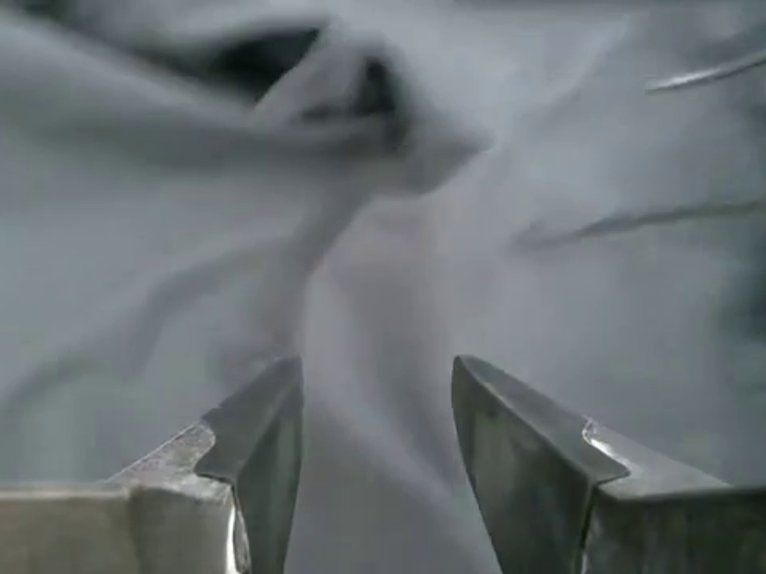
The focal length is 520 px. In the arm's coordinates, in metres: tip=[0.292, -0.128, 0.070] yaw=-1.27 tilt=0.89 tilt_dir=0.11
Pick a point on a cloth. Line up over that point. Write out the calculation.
Cloth: at (366, 321)
Going straight down, the gripper lands at: (311, 456)
Error right in the picture ≈ 0.019 m
Error up in the picture ≈ 0.051 m
Picture right, in the arm's axes = (cos(yaw), sin(yaw)) = (cos(-1.27), sin(-1.27)) = (0.296, -0.955)
Picture up, in the arm's axes = (-sin(yaw), cos(yaw)) = (0.955, 0.296)
Move = error right · picture right + error up · picture up = 0.019 · (0.296, -0.955) + 0.051 · (0.955, 0.296) = (0.054, -0.003) m
New position = tip + move = (0.292, -0.128) + (0.054, -0.003) = (0.346, -0.131) m
Distance to move = √(0.054² + (-0.003)²) = 0.054 m
Lined up already (within 0.02 m)? 0.054 ≥ 0.02, so no
